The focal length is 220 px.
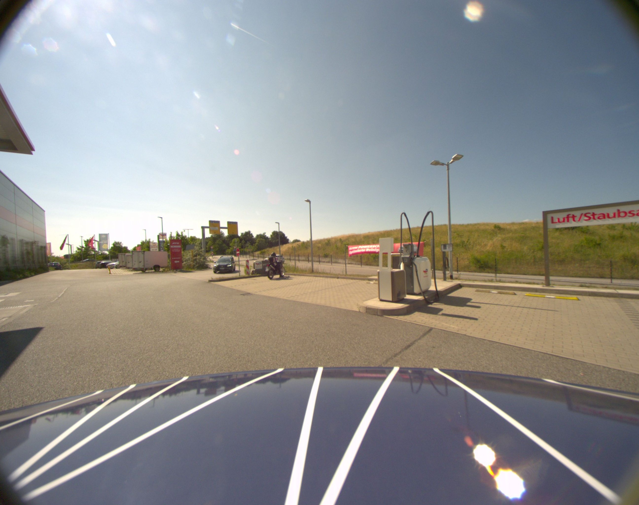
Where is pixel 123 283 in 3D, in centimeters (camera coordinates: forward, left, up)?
(1569, 1376, -199)

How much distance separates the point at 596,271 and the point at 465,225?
29481 mm

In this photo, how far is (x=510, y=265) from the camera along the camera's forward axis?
79.1ft

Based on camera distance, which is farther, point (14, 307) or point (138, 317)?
point (14, 307)

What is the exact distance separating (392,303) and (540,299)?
489cm

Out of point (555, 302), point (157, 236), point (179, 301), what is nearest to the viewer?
point (555, 302)

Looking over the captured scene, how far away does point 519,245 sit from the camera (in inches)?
1104

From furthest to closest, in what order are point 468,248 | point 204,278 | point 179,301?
point 468,248 > point 204,278 > point 179,301

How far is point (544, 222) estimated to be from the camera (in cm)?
692

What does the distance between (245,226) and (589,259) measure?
54.9 meters

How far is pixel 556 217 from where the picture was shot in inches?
264

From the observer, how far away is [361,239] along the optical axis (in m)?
48.4

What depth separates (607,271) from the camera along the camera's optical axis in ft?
66.0

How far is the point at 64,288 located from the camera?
1378 cm

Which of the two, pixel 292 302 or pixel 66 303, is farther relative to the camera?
pixel 66 303

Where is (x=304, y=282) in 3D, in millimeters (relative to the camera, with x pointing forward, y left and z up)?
(12675, 915, -1554)

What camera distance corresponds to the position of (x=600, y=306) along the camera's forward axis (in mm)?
5829

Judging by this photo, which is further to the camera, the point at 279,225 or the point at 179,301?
the point at 279,225

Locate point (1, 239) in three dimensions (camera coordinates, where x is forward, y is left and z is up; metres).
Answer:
(18.41, 26.20, 1.25)

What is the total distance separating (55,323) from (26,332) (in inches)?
29.9

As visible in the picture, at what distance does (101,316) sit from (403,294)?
9.07 metres

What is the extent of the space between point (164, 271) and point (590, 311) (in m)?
30.9

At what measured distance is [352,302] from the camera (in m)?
7.51
